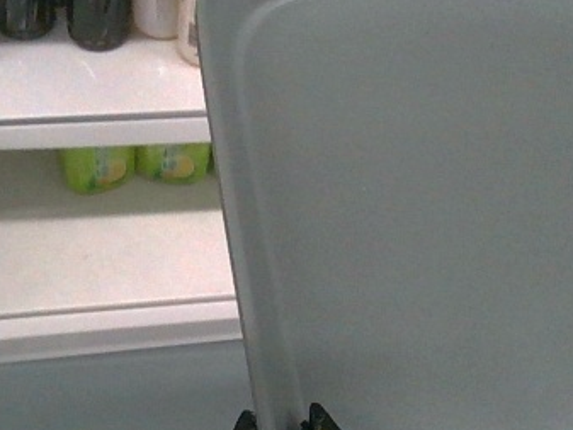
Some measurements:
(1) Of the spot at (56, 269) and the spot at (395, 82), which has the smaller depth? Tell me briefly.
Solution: The closer one is the spot at (395, 82).
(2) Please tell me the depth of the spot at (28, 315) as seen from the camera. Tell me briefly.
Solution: The spot at (28, 315) sits about 80.5 cm away.
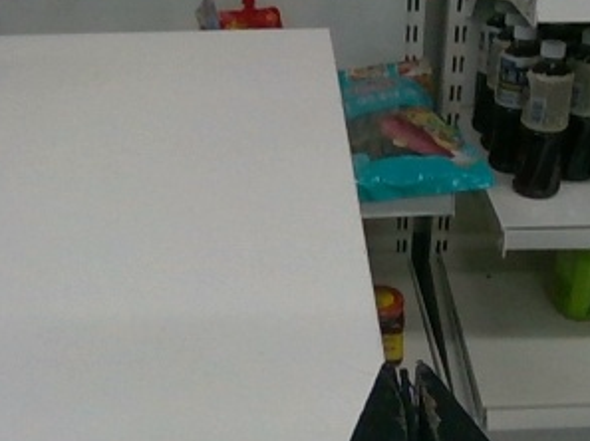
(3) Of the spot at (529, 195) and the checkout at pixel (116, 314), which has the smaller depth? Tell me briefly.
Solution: The closer one is the checkout at pixel (116, 314).
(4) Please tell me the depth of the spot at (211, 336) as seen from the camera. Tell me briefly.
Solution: The spot at (211, 336) sits about 36.4 cm away.
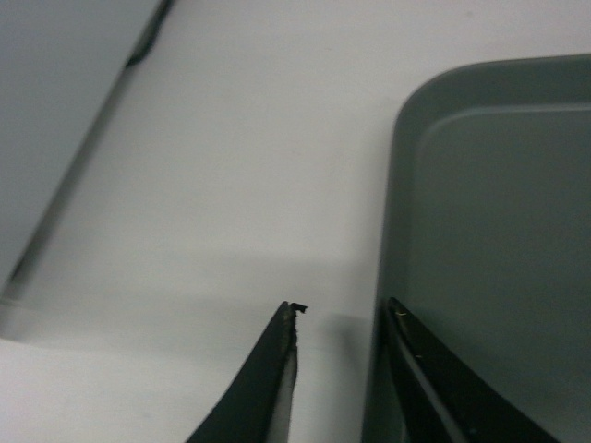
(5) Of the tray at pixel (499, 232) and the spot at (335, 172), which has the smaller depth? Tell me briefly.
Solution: The closer one is the tray at pixel (499, 232).
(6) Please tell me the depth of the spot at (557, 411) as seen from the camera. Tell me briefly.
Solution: The spot at (557, 411) sits about 9.1 cm away.
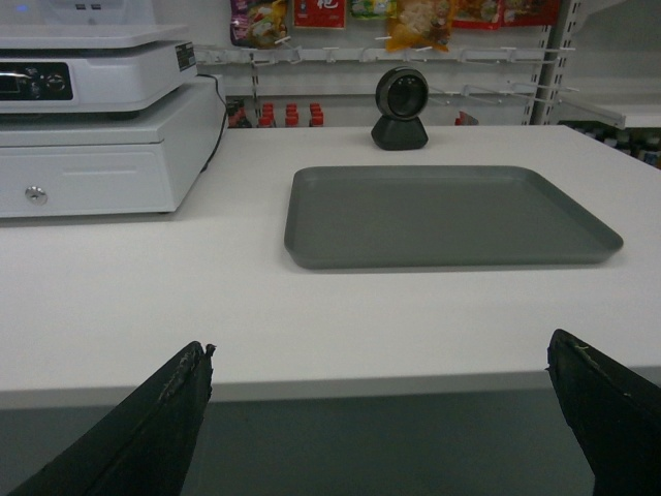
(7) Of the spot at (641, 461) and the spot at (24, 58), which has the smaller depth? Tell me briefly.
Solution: The closer one is the spot at (641, 461).
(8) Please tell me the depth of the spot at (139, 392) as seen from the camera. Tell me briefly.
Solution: The spot at (139, 392) sits about 8.0 cm away.
